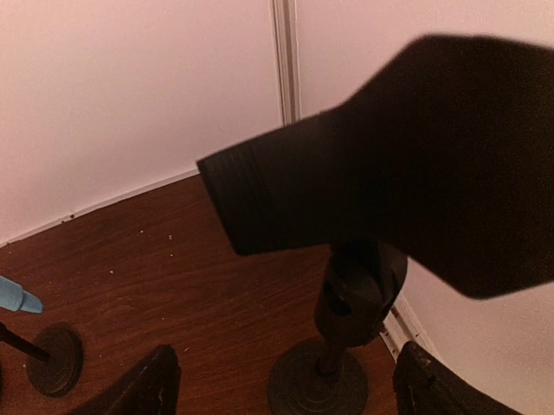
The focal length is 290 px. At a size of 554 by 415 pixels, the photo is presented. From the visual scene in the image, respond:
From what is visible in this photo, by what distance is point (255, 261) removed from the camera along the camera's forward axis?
399mm

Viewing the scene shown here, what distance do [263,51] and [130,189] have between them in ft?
1.189

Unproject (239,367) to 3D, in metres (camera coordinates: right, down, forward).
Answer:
(-0.048, 0.186, 0.300)

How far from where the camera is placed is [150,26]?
0.359 metres

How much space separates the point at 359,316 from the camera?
0.225 feet

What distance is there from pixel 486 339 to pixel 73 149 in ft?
2.161

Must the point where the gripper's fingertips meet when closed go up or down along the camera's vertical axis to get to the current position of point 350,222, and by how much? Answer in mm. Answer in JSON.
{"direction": "up", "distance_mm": 52}

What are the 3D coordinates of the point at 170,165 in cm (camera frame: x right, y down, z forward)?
(-21.5, -7.8, 53.6)

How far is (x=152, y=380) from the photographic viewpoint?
73mm

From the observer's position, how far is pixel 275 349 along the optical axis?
313 mm

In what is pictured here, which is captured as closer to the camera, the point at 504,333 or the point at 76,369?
the point at 504,333

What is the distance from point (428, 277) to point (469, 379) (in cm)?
13.8

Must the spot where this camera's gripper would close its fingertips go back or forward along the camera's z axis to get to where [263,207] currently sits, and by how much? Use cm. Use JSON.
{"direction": "back", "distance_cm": 3.5}

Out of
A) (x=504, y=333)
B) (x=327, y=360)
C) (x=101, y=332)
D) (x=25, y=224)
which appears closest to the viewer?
(x=327, y=360)

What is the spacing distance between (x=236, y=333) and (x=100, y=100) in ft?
1.367

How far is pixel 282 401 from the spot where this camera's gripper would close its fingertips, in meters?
0.223

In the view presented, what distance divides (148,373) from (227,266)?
0.328m

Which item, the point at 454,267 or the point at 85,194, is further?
the point at 85,194

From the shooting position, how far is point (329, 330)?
0.266 feet

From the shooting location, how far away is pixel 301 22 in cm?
39.4

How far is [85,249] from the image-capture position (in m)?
0.432

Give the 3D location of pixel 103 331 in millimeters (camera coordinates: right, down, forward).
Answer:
(-247, 175, 331)

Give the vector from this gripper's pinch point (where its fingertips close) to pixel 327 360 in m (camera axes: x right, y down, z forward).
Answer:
(0.024, 0.032, 0.055)

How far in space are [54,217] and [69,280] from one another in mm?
196

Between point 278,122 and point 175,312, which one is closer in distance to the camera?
point 175,312

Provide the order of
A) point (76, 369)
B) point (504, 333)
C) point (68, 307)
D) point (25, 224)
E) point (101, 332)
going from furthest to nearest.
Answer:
point (25, 224), point (68, 307), point (101, 332), point (76, 369), point (504, 333)

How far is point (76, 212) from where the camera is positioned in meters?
0.502
